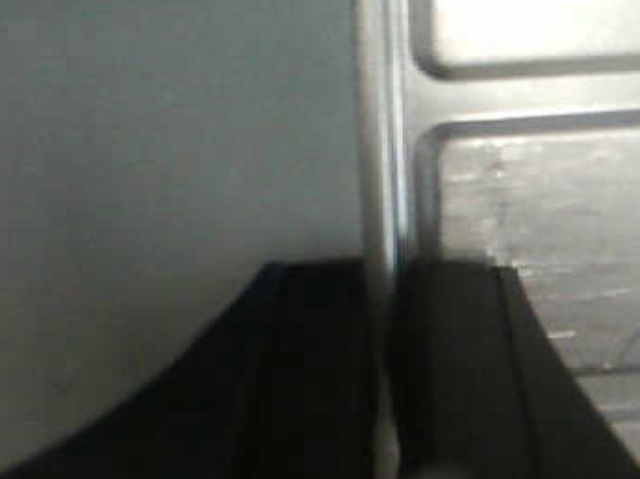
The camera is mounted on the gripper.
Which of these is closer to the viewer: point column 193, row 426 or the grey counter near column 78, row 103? point column 193, row 426
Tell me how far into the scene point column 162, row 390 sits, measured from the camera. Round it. 9 cm
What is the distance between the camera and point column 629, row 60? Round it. 12 cm
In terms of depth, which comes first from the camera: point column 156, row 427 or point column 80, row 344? point column 156, row 427
